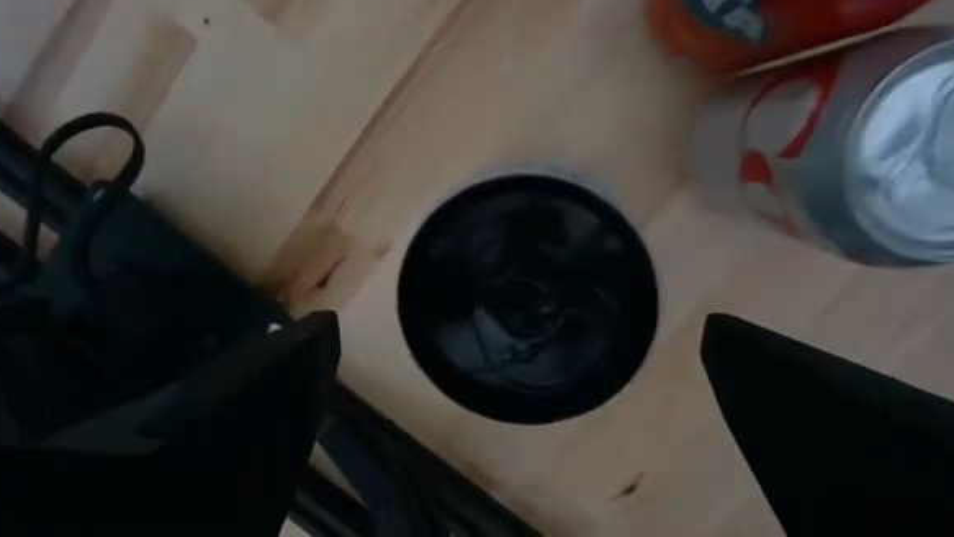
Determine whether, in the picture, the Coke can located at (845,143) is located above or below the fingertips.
Above.
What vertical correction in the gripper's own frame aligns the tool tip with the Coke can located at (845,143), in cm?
Up: 3.4 centimeters.
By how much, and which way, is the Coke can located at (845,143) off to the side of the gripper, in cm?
Right: 8.7 centimeters.
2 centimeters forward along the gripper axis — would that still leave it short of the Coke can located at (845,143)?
Yes.
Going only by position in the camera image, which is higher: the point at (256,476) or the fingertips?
The fingertips.
